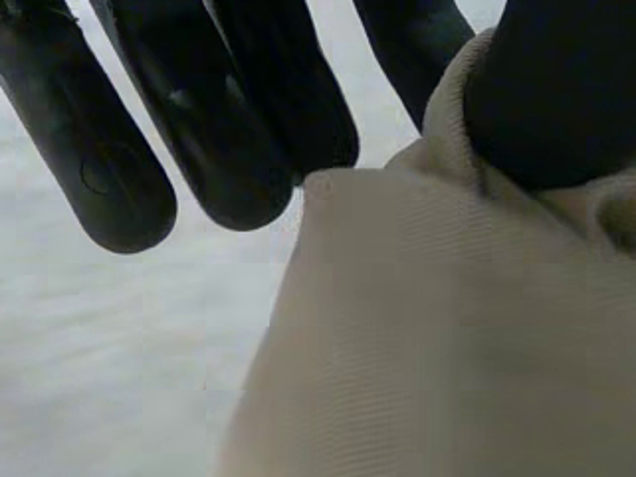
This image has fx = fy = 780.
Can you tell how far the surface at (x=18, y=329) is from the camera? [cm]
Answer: roughly 61.4 cm
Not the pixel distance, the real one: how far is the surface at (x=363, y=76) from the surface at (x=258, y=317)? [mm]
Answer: roughly 340 mm
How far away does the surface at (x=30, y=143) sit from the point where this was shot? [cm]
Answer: roughly 68.6 cm
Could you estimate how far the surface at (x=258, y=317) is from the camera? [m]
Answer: roughly 0.709 m
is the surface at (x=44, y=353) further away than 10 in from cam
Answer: yes
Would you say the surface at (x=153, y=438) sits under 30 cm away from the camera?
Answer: no
